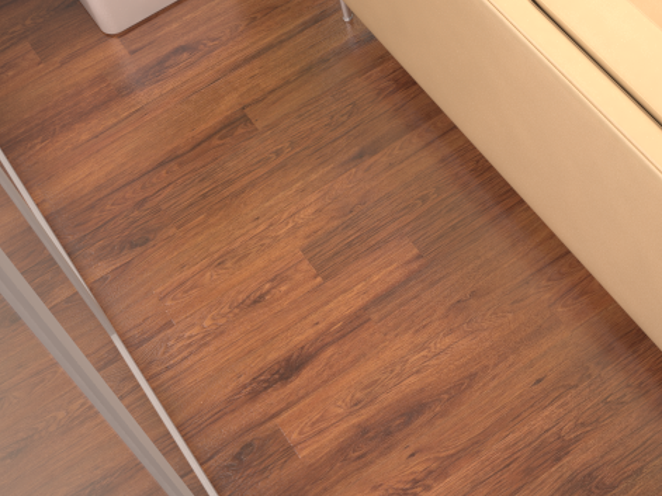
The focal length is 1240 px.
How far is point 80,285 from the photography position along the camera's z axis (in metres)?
2.86

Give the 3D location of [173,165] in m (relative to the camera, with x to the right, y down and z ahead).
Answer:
(-0.43, -0.23, 3.45)

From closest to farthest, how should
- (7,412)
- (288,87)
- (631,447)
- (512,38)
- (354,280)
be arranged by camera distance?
1. (7,412)
2. (512,38)
3. (631,447)
4. (354,280)
5. (288,87)

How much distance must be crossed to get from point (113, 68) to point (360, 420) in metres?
1.37

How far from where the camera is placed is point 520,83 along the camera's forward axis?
2578 millimetres

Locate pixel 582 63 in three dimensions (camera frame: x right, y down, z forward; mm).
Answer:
(490, -359, 2389)

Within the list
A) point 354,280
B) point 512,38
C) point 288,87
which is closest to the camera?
point 512,38

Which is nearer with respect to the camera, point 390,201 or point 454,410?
point 454,410

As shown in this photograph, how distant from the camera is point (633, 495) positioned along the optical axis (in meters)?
2.74

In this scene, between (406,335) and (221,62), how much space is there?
1064mm

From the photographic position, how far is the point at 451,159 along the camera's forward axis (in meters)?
3.30

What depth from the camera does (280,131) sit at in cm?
345

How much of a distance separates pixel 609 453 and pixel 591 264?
0.43 metres

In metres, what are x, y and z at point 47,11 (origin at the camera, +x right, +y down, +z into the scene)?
(-0.85, -0.71, 3.84)

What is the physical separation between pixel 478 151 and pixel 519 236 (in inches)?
11.6

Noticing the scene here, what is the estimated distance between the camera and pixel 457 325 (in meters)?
3.04

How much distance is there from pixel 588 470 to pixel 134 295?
4.09ft

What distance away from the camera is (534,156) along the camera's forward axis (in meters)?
2.75

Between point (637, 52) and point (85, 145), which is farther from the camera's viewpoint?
point (85, 145)

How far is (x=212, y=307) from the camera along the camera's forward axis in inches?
126

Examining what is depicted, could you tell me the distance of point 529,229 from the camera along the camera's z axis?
3.15m

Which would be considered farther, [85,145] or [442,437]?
[85,145]

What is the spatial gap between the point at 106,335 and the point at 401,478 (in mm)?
755
